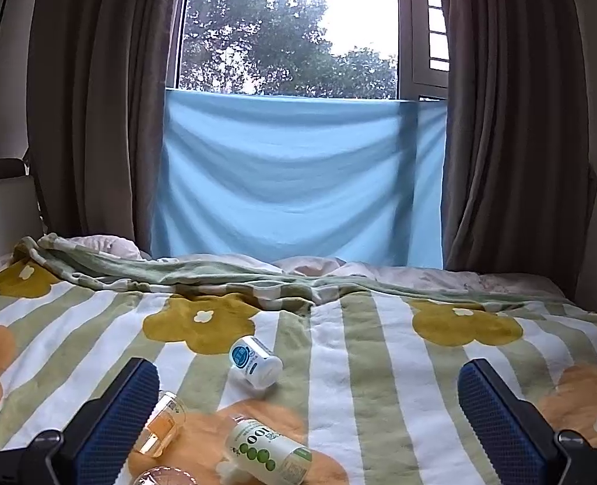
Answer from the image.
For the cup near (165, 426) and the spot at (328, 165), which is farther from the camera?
the spot at (328, 165)
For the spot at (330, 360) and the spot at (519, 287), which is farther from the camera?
the spot at (519, 287)
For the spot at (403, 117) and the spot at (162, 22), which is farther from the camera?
the spot at (403, 117)
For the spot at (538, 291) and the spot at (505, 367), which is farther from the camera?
the spot at (538, 291)
